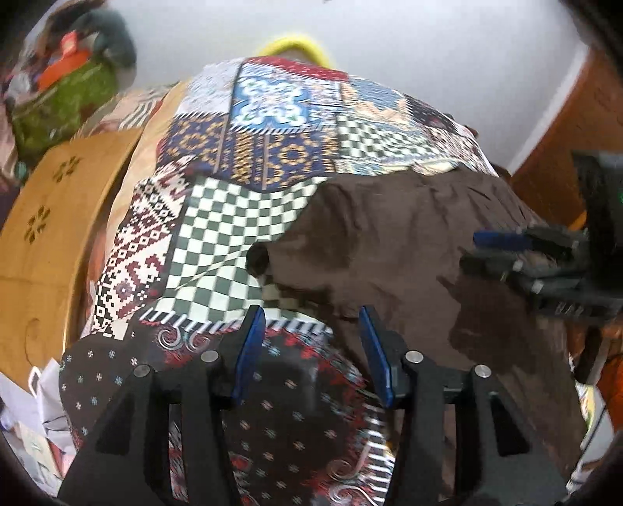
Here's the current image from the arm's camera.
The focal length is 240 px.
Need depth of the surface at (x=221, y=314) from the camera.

It's roughly 0.181 meters from the lens.

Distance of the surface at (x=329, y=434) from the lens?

It's 0.121 meters away.

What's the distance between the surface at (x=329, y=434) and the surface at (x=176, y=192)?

Somewhere around 0.286 meters.

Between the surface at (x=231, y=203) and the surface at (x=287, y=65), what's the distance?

Roughly 0.385 meters.

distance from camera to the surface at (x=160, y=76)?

0.825 meters from the camera.

